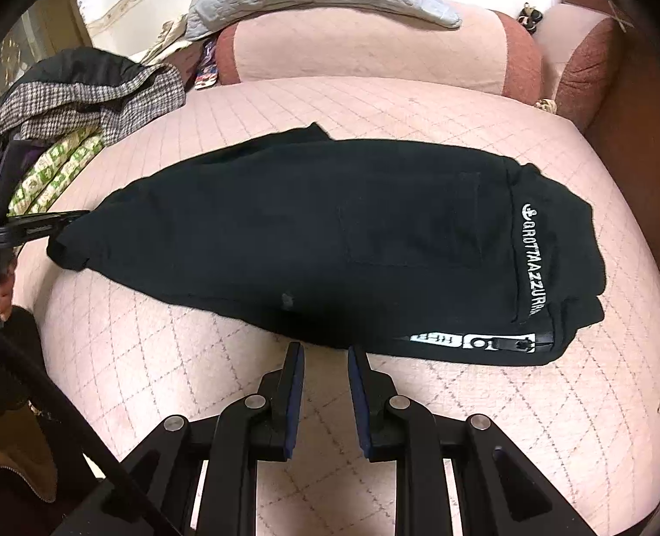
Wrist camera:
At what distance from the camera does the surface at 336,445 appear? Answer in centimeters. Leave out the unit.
12.0

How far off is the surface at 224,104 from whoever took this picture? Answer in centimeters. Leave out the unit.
42.3

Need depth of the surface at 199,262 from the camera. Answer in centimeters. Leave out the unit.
17.2

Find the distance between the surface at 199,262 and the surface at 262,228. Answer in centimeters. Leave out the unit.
5.2

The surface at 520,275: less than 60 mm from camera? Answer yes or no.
No

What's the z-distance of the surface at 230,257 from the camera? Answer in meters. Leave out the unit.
0.168

